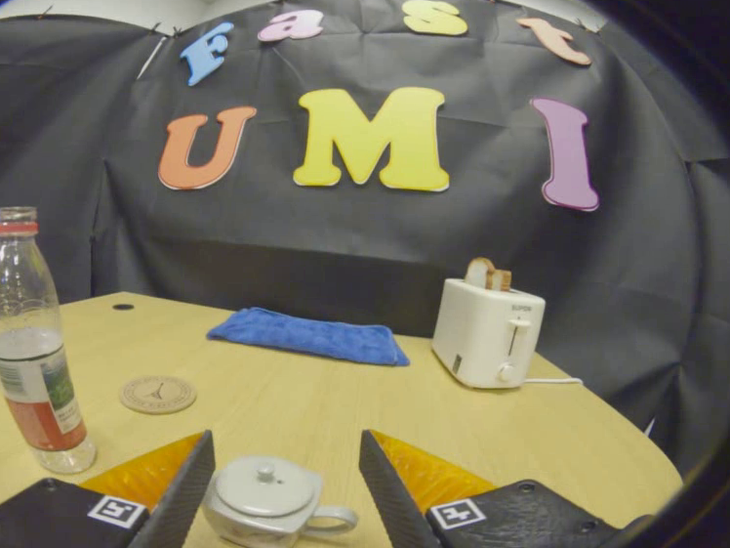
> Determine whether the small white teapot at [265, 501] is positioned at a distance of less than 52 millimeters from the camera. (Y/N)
N
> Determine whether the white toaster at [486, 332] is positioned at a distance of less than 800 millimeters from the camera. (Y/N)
Y
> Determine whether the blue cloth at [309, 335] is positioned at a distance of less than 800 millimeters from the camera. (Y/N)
Y
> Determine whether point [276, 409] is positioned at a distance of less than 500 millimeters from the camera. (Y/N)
Y
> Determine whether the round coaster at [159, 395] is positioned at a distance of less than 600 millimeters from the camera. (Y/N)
Y
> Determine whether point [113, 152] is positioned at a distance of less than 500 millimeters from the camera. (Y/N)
N
